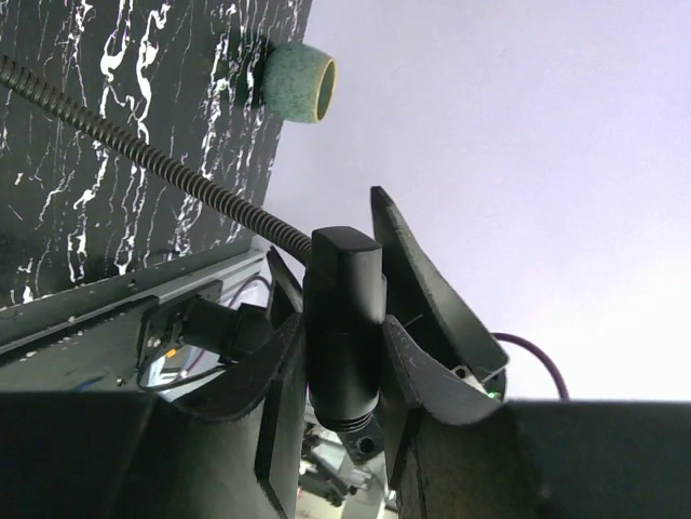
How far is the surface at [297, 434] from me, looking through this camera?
I'd estimate 104 millimeters.
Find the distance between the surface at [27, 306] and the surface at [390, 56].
667 millimeters
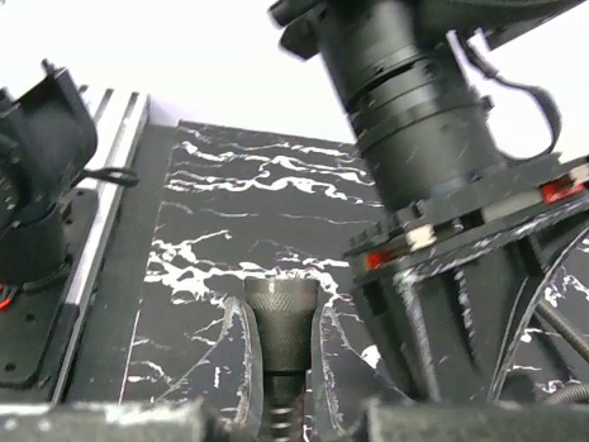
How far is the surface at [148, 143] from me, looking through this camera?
I'd estimate 555 millimeters.
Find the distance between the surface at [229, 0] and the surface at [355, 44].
380 millimeters
